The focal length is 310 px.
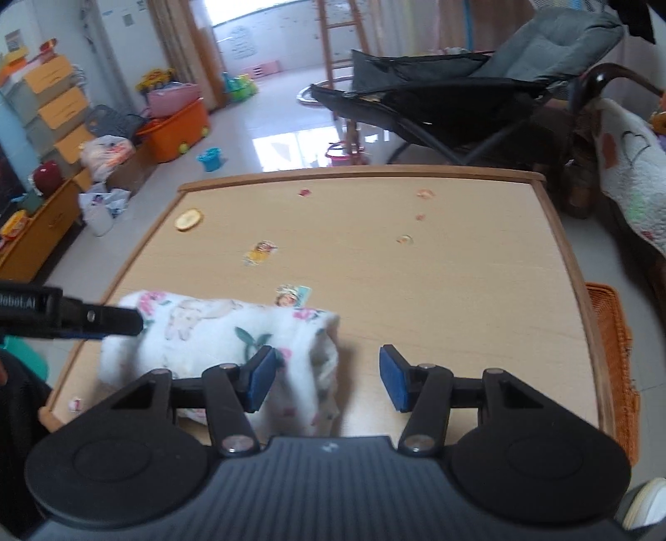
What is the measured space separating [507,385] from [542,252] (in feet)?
0.686

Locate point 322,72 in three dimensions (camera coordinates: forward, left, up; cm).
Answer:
(271.8, 7.1, 217.0)

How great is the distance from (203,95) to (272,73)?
57.15 inches

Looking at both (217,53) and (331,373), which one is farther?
(217,53)

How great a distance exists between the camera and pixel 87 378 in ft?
0.727

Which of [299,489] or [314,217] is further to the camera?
[314,217]

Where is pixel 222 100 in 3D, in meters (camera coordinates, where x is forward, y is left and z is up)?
(2.492, 1.024, 1.716)

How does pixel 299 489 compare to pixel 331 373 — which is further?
pixel 331 373

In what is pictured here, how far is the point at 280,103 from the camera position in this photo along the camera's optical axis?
2155 millimetres

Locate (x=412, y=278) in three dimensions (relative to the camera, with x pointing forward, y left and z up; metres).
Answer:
(0.232, -0.064, 0.001)

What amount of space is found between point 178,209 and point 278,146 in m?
1.346

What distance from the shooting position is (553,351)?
0.546 feet

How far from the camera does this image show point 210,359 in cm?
13.6

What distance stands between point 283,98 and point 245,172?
131.4 centimetres

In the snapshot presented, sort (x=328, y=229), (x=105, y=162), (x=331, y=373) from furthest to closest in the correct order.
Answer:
(x=105, y=162) > (x=328, y=229) > (x=331, y=373)

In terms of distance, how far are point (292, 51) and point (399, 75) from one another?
126.64 inches

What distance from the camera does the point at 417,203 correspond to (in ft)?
0.955

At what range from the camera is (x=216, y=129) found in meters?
2.064

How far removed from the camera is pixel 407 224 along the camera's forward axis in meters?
0.273

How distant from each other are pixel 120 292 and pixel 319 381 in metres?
0.286

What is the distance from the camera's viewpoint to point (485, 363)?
0.176 meters

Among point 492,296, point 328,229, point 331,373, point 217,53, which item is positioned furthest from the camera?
point 217,53

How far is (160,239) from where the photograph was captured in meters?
0.346
